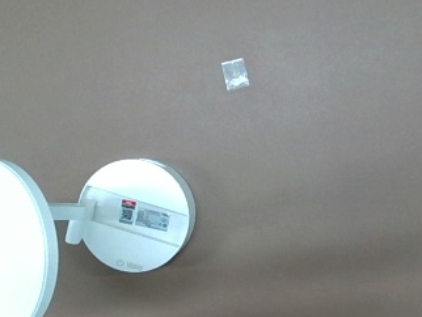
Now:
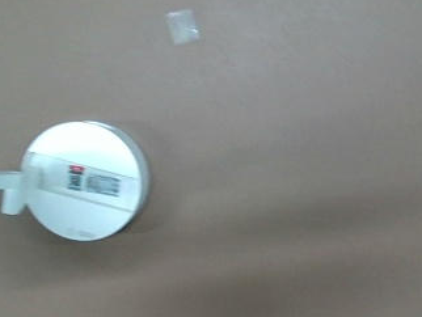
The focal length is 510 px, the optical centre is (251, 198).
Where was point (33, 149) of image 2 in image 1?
[90, 184]
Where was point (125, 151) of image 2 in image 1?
[175, 188]
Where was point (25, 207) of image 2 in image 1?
[82, 238]
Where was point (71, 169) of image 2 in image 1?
[124, 203]
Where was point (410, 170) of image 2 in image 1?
out of view
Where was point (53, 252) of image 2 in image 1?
[99, 282]
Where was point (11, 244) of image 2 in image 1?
[60, 272]
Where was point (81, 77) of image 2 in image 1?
[138, 118]
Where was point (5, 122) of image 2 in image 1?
[64, 157]
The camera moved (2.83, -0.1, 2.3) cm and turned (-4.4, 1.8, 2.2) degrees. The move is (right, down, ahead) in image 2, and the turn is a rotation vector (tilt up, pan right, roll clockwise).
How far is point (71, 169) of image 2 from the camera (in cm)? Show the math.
In image 1: (124, 203)
Lens distortion: small
Corrected for the turn = (124, 203) rotated by (4.4, -1.8, -2.2) degrees = (106, 169)
Parallax in x = 106 - 71 = 35 px
Pixels from centre = 106 - 251 = -145 px
Depth = (focal length * move right - pixels from centre * move ahead) / parallax = (510 * 2.83 - (-145) * 2.3) / 35 = (1443.3 - (-333.5)) / 35 = 1776.8 / 35 = 50.8 cm
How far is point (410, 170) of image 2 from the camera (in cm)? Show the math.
In image 1: out of view, so can't triangulate
Estimated depth ≈ 51.6 cm
